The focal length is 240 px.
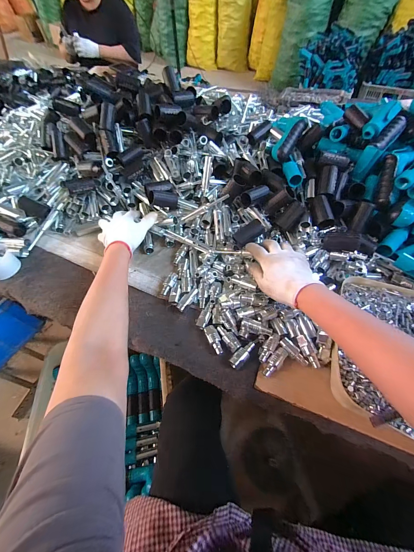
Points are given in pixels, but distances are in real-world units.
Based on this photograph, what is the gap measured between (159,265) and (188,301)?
12.4 cm

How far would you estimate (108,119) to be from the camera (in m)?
0.578

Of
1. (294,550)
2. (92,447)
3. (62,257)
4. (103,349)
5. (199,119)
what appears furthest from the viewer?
(199,119)

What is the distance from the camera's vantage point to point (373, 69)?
1793mm

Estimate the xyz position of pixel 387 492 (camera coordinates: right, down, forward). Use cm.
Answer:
(47.7, 57.2, 62.4)

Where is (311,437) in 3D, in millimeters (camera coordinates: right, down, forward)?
(347, 539, 786)

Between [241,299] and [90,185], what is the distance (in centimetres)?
46.8

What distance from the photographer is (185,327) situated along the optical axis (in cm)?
43.7

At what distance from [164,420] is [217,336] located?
0.252 m

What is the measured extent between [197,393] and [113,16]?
2.173 metres

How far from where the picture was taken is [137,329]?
1.446ft

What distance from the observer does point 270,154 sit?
1.856ft

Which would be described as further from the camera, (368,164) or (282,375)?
(368,164)

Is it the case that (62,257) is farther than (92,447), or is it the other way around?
(62,257)

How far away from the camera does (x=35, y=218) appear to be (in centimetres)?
59.9

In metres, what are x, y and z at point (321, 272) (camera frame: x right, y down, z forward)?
(0.233, -0.008, 0.481)

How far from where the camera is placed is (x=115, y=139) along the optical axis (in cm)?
59.1

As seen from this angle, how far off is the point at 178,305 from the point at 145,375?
46.1 cm

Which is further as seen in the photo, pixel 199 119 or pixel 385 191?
pixel 199 119

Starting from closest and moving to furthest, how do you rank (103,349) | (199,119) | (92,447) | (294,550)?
(92,447) → (103,349) → (294,550) → (199,119)

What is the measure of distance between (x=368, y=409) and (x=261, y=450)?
692 mm

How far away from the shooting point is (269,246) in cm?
43.6

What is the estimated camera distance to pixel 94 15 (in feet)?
4.890
